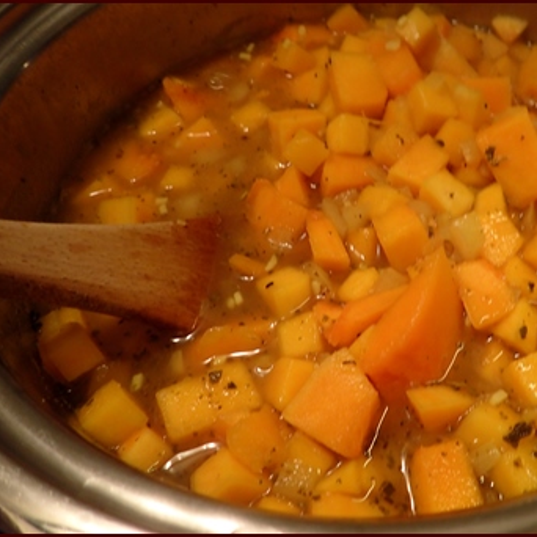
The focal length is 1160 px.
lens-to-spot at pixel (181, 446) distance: 35.2 centimeters.
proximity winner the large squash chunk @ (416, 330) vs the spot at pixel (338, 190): The large squash chunk @ (416, 330).
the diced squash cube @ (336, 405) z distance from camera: 34.4 centimeters.
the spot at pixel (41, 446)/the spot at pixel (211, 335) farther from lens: The spot at pixel (211, 335).
